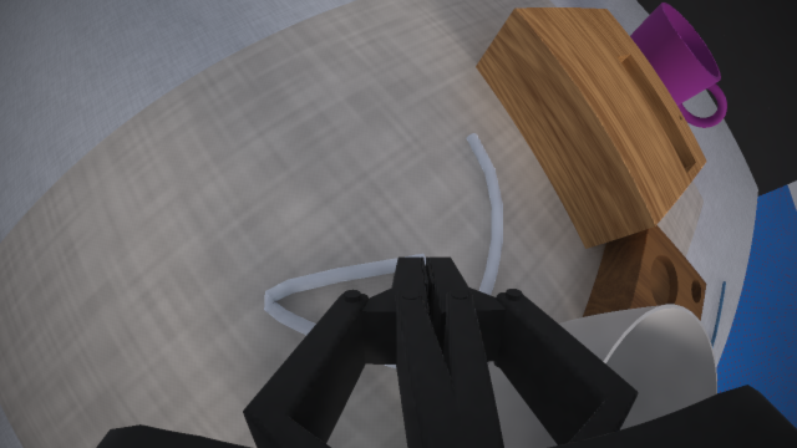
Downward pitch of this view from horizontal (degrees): 70 degrees
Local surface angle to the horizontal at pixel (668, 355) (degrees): 87 degrees
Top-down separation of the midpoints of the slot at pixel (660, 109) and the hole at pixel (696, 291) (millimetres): 115 millimetres
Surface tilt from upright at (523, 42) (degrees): 0 degrees
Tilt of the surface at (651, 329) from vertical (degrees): 3 degrees
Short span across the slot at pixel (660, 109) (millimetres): 23 millimetres
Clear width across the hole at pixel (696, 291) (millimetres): 16 millimetres
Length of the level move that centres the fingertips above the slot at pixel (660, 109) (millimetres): 180 millimetres
